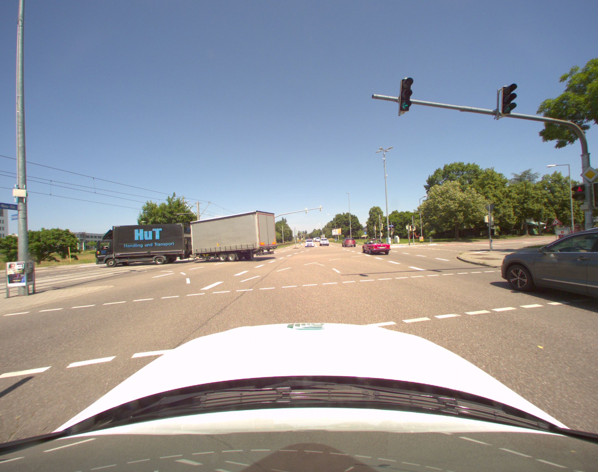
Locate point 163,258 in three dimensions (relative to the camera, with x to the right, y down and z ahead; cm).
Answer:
(-1260, 211, 2151)

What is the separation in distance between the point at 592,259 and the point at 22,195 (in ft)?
54.2

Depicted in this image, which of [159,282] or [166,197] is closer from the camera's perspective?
[159,282]

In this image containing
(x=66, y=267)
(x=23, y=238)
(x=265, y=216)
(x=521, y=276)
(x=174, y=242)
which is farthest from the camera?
(x=66, y=267)

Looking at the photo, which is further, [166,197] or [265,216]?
[166,197]

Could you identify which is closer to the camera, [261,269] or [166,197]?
[261,269]

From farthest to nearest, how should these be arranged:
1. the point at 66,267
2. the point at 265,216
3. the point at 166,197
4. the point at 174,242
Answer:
the point at 166,197 → the point at 66,267 → the point at 174,242 → the point at 265,216

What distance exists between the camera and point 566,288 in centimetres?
483

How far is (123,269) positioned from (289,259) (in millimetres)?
14053

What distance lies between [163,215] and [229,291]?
36.8m

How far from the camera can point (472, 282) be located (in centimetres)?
699

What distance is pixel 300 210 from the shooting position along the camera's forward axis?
1443 inches

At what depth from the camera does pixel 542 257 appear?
212 inches

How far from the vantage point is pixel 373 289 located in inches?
258

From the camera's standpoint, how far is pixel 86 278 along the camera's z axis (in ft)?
46.6

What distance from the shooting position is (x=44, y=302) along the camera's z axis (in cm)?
710

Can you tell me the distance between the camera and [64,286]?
11.0 meters

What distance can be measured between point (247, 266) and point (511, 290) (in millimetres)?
12233

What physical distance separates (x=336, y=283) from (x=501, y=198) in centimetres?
5405

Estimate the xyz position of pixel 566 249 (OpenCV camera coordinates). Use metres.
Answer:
(5.96, 0.29, 4.99)

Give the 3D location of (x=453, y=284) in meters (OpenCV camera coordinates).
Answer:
(4.69, 1.46, 6.89)

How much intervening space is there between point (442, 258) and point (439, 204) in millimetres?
32069

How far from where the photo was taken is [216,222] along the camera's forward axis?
64.0 ft
